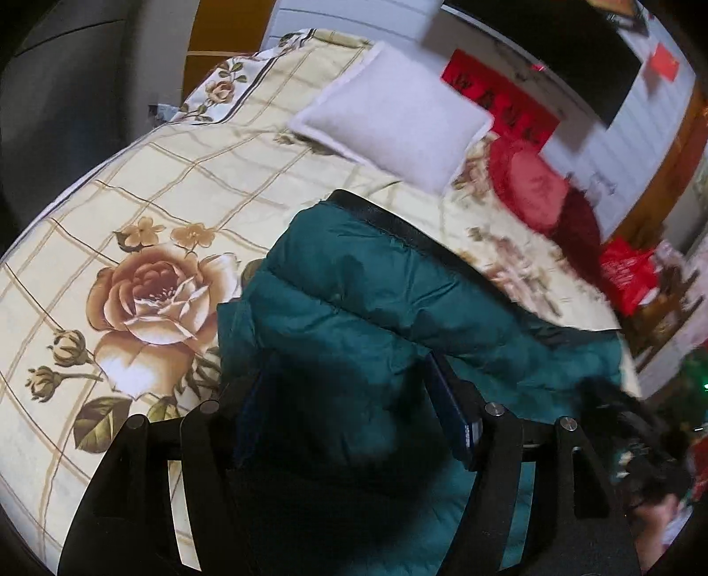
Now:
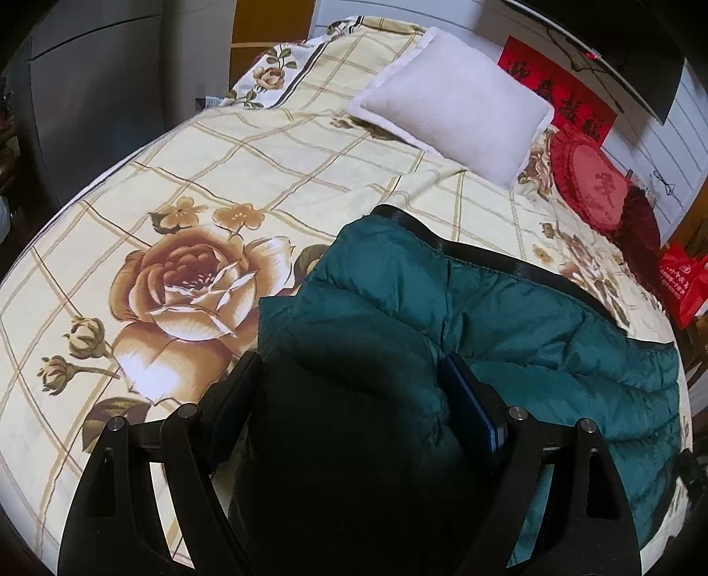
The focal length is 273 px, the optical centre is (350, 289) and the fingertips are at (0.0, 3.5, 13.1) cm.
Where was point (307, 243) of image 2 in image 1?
[251, 257]
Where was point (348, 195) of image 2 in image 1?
[286, 213]
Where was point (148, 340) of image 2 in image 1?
[125, 346]
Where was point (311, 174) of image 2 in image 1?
[255, 193]
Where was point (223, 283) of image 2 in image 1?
[183, 295]
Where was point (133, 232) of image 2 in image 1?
[101, 250]
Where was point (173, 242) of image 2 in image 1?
[138, 259]
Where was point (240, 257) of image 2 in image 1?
[196, 272]
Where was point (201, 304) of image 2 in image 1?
[166, 314]
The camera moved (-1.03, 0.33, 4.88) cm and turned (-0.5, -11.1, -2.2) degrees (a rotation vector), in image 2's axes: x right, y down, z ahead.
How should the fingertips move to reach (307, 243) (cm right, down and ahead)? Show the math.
Same point in image 1: (251, 257)
Lens distortion: small
With the camera's turn undone = (251, 257) rotated by (0.5, 11.1, 2.2) degrees = (309, 254)
Shift in y = 254 - 243 = 11 px
Pixels from centre = 254 - 289 = -35 px
Depth = (focal length * move down - pixels from centre * move ahead) / shift = (273 * 0.33 - (-35) * 4.88) / 11 = (90.09 - (-170.8)) / 11 = 260.89 / 11 = 23.7 cm
Right of the camera = (x - centre x) * depth / focal length = (307 - 350) * 23.7 / 273 = -3.7 cm
Down from the camera = (y - centre y) * depth / focal length = (243 - 289) * 23.7 / 273 = -4.0 cm
From the fingertips = (right, down, depth) - fingertips = (-3.7, -4.0, 23.7) - (0.0, 3.5, 13.1) = (-3.7, -7.5, 10.6) cm
Between the fingers? no
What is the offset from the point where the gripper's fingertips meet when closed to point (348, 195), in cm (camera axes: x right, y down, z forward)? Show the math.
Same point in image 1: (286, 213)
Lens distortion: small
With the camera's turn undone = (286, 213) rotated by (0.5, 11.1, 2.2) degrees = (343, 211)
Shift in y = 211 - 195 = 16 px
Pixels from centre = 211 - 289 = -78 px
Depth = (focal length * move down - pixels from centre * move ahead) / shift = (273 * 0.33 - (-78) * 4.88) / 16 = (90.09 - (-380.64)) / 16 = 470.73 / 16 = 29.4 cm
Right of the camera ~ -0.2 cm
Down from the camera ~ -10.6 cm
From the fingertips = (right, down, depth) - fingertips = (-0.2, -10.6, 29.4) - (0.0, 3.5, 13.1) = (-0.2, -14.1, 16.3) cm
Between the fingers? no
